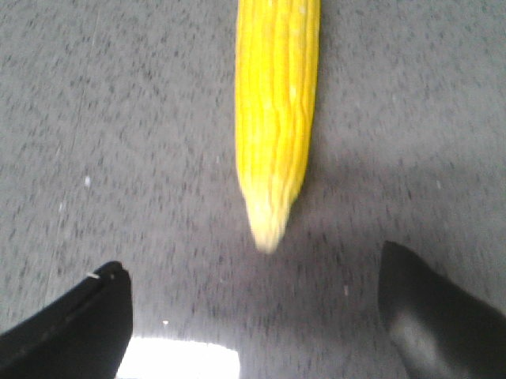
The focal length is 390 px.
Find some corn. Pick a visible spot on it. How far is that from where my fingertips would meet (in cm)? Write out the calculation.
Where the fingertips would meet: pixel (260, 287), depth ≈ 11.7 cm
Corn: pixel (277, 45), depth ≈ 22.0 cm
Ahead = object depth − fingertip depth = 22.0 − 11.7 = 10.3 cm
Right of the fingertips ≈ 1.2 cm
Down from the fingertips ≈ -10.8 cm
Distance = √(ahead² + right² + down²) = √(10.3² + 1.2² + (-10.8)²) = 15.0 cm
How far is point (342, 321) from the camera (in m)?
0.226
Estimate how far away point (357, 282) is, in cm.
23.1
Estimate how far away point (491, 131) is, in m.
0.253
